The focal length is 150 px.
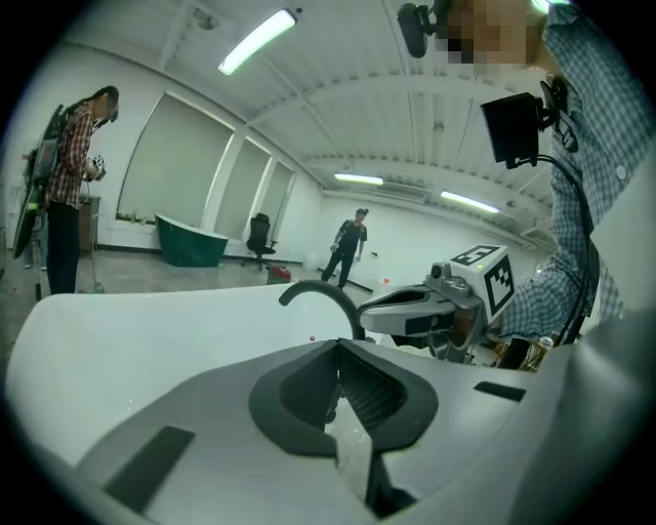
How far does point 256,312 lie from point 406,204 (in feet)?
14.100

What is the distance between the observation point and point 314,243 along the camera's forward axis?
545.8 cm

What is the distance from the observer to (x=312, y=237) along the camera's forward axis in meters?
5.509

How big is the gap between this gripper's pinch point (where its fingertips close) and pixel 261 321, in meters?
1.097

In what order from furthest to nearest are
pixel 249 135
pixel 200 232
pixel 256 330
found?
pixel 249 135, pixel 200 232, pixel 256 330

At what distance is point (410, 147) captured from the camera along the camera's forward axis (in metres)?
2.282

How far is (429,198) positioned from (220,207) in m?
5.209

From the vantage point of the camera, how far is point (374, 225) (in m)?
4.547

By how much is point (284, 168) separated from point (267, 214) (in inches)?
54.12

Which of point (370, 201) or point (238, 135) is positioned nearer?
point (238, 135)

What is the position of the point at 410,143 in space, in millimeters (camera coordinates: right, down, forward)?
(1386, -2088, 2175)

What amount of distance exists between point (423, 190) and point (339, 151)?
2.125 meters

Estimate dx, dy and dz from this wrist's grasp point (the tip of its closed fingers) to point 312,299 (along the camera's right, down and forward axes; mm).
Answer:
(-181, 287, 1206)

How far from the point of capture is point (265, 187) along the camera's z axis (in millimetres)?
3532

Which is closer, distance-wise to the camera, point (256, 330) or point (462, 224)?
point (256, 330)

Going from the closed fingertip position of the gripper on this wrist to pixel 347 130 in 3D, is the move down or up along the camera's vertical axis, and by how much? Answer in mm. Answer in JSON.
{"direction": "up", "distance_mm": 2520}

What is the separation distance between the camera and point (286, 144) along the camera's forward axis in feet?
10.604

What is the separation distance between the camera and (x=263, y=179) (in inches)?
134.60

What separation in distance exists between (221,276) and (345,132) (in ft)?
11.542

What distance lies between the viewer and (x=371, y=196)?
4.201m

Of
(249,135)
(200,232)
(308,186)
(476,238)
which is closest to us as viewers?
(200,232)

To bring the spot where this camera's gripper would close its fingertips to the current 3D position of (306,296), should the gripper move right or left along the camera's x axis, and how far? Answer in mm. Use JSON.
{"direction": "left", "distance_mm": 228}

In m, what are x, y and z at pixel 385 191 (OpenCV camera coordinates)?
(1.475, -1.912, 3.914)

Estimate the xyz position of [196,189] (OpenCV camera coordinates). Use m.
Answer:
(-2.672, -1.413, 2.306)

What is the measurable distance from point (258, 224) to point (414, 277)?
4350 mm

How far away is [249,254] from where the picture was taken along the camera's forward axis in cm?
377.3

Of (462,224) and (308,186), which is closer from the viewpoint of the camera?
(462,224)
